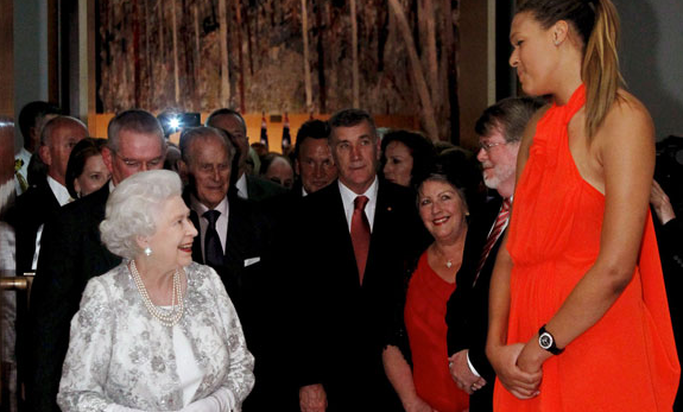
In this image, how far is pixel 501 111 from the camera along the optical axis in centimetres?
298

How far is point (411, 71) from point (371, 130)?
17.0ft

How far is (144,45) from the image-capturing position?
9728 millimetres

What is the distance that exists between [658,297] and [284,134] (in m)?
7.53

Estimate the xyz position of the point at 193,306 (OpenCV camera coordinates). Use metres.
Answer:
(-0.45, 0.30, 2.83)

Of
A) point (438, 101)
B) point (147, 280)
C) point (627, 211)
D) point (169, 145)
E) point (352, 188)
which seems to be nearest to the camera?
point (627, 211)

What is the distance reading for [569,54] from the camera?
2.26 metres

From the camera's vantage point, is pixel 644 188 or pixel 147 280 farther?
pixel 147 280

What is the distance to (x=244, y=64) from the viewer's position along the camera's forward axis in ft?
31.9

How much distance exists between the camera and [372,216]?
403 centimetres

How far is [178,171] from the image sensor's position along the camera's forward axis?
4.56 meters

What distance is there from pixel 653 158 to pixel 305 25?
7.84 metres

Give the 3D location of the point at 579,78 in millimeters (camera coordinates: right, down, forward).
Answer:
(573, -307, 2263)

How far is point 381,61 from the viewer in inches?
372

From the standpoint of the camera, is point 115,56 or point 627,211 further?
point 115,56

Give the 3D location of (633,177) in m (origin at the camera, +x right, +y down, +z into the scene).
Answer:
(0.66, -0.06, 2.11)

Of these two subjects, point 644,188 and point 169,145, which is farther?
point 169,145

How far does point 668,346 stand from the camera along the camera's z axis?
7.53 ft

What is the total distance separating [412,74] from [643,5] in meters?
3.72

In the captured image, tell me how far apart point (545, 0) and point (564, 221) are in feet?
1.77

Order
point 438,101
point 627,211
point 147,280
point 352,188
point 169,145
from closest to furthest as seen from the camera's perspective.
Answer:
point 627,211 → point 147,280 → point 352,188 → point 169,145 → point 438,101

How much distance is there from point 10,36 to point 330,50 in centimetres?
636

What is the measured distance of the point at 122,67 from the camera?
31.6 ft
